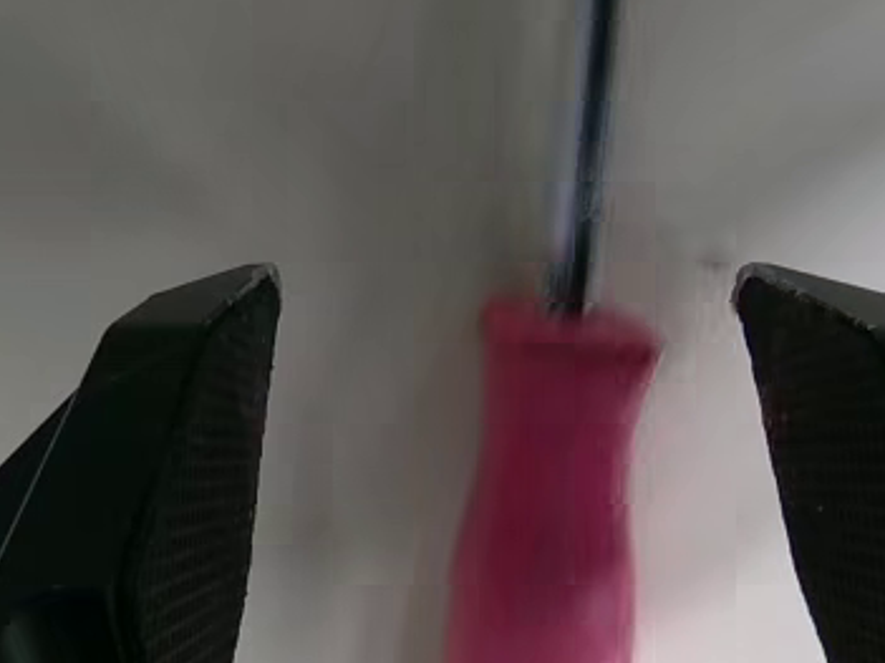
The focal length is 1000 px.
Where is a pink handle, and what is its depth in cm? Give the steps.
Pixel: (540, 618)
Endpoints: (455, 561), (631, 576)
Span in the image = √((631 − 455)² + (576 − 561)²) = 177 px
Real span ≈ 1.9 cm
Distance from the camera = focal length × real span ÷ span in the image = 1000 × 1.9 ÷ 177 = 10.7 cm
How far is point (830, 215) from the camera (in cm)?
10.8
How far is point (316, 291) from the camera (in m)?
0.107
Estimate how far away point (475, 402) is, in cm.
10.7
